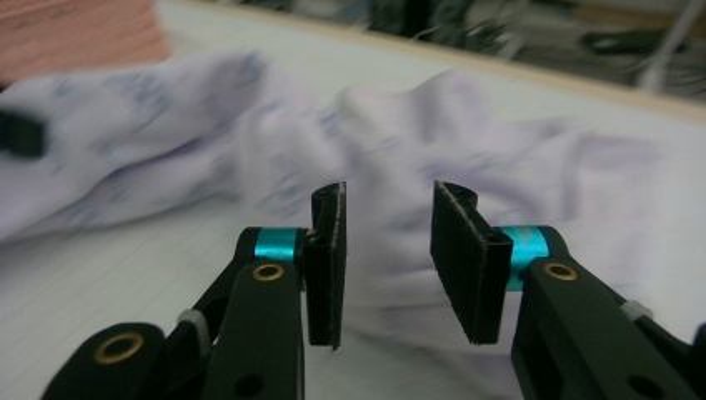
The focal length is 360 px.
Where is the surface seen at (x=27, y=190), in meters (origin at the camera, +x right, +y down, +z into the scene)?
(-0.167, -0.004, 0.184)

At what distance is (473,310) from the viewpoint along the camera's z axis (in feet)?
0.25

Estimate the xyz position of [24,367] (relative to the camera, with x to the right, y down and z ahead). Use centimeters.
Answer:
(-15.5, 7.9, 17.0)

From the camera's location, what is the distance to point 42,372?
16.9cm

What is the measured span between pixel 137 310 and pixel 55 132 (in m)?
0.10

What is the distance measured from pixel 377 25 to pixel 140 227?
1737 millimetres

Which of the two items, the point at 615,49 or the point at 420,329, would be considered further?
the point at 615,49

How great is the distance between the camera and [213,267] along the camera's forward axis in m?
0.21

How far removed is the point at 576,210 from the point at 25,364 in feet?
1.02

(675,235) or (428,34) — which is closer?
(675,235)

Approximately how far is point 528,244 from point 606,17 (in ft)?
8.00

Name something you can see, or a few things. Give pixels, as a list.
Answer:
- towel [167, 142]

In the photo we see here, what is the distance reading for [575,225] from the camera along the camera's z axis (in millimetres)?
221

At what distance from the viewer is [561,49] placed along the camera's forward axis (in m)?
1.79

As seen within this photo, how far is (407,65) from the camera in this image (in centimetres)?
37.4

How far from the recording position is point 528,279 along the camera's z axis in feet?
0.22

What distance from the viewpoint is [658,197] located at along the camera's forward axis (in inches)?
9.29

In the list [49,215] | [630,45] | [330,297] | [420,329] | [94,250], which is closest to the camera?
[330,297]
